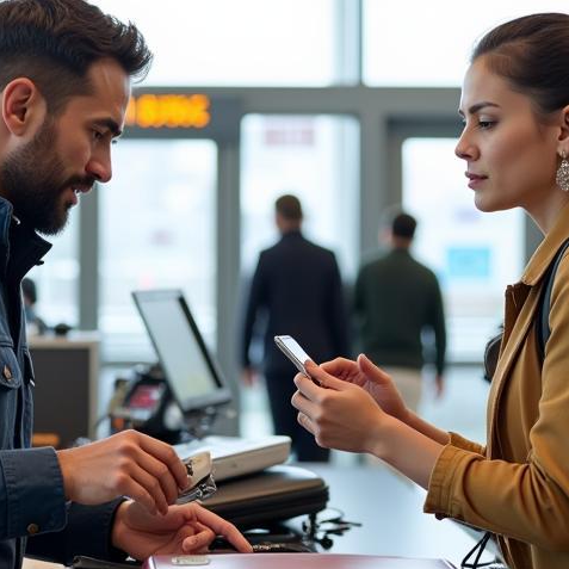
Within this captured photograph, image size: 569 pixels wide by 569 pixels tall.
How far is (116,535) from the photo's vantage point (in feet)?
6.15

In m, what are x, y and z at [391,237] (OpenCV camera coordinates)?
(0.57, -0.25, 7.50)

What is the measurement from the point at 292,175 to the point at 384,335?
1650mm

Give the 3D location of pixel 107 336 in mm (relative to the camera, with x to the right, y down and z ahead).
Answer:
(-1068, 317, 8547)

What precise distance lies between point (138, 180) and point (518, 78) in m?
7.07

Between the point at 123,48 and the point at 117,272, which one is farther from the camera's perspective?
the point at 117,272

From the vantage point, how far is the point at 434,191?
882cm

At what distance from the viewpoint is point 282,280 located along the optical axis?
23.2 ft

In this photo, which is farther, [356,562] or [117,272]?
[117,272]

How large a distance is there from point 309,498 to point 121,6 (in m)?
6.47

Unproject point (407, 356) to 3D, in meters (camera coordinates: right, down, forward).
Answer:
(0.64, 0.37, 7.47)

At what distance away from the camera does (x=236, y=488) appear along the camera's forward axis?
2413mm

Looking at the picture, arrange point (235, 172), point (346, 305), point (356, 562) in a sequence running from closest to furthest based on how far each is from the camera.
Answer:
point (356, 562) < point (346, 305) < point (235, 172)

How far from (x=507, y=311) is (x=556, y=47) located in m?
0.32

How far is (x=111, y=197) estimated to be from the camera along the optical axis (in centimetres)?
866

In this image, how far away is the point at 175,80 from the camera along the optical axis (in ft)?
28.0

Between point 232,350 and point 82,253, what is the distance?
3.58 ft

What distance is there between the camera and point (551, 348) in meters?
1.51

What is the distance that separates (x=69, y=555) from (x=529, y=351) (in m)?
0.70

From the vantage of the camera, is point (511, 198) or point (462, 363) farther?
point (462, 363)

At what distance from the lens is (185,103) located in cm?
849

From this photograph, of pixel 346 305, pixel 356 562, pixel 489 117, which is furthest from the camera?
pixel 346 305

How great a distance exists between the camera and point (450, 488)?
1.53 metres
